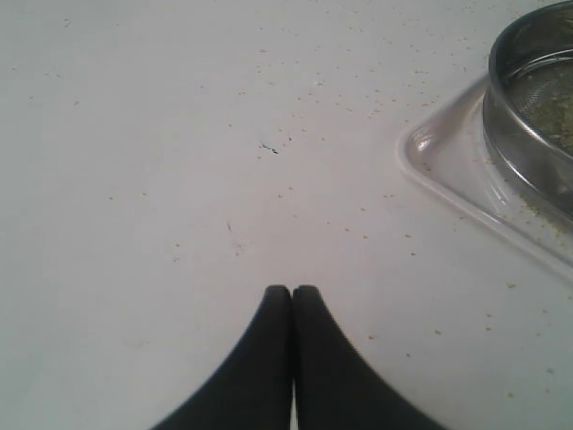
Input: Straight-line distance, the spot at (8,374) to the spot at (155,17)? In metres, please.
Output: 0.338
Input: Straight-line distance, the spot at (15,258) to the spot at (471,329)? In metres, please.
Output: 0.244
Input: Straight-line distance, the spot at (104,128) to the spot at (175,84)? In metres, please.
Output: 0.067
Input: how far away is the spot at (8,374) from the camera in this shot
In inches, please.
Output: 8.7
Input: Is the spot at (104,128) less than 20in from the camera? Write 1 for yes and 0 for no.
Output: 1
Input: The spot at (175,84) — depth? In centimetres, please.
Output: 36.7
